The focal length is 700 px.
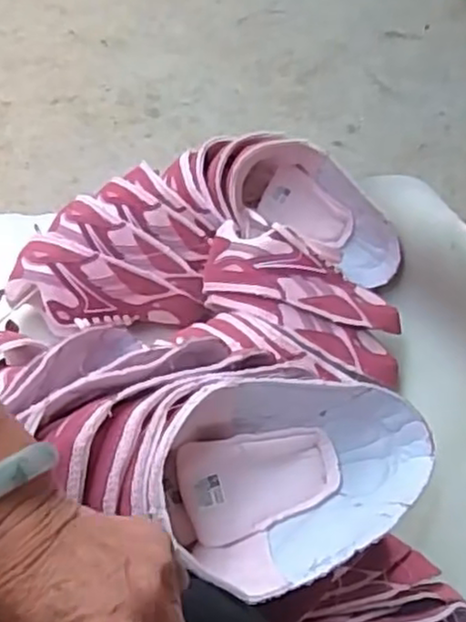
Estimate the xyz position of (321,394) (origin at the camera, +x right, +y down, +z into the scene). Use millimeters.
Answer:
(70, 68, 552)

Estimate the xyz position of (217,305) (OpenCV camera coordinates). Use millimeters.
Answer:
(-18, -5, 846)

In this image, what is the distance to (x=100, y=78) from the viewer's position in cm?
131.9

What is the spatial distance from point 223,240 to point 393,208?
0.759 feet

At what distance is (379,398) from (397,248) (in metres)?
0.40

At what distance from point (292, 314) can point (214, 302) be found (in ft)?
0.32

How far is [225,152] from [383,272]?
0.27 meters

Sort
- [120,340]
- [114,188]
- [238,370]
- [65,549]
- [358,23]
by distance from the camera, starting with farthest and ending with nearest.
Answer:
[358,23] > [114,188] > [120,340] > [238,370] > [65,549]

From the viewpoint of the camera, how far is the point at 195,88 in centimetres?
130.5

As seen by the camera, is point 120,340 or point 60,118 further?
point 60,118

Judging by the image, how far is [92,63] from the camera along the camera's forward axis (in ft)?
4.51

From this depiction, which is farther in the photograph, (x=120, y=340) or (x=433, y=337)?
(x=433, y=337)

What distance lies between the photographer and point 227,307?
2.750 ft

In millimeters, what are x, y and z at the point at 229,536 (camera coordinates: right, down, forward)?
(-2, 177, 533)

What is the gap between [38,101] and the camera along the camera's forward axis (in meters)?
1.28

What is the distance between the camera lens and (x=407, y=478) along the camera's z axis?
56.3 cm

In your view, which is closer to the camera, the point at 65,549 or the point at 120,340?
the point at 65,549

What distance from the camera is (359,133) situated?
4.089ft

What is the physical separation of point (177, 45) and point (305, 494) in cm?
112.4

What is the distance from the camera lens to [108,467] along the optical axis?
1.527ft

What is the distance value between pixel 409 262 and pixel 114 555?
0.69 m

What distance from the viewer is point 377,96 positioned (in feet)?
4.32

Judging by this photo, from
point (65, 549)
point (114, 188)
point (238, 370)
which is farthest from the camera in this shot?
point (114, 188)
